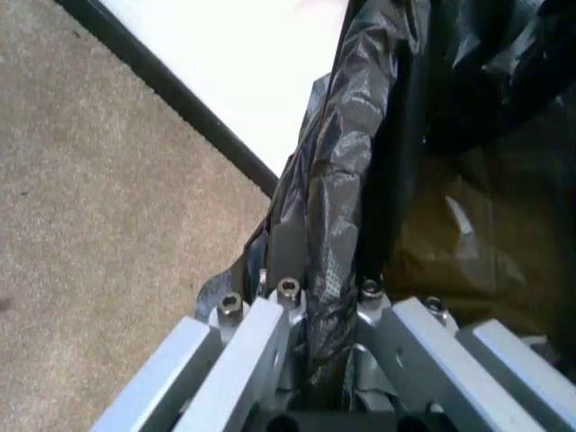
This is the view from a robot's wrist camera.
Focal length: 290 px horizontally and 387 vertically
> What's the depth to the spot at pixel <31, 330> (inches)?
about 13.4 inches
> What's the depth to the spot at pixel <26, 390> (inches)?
about 13.0 inches
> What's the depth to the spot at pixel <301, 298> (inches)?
about 3.8 inches
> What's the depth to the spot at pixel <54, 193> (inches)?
about 14.7 inches
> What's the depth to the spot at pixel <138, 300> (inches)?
about 17.0 inches
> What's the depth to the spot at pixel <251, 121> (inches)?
about 21.2 inches
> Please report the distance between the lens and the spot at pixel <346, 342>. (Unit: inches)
about 3.5 inches
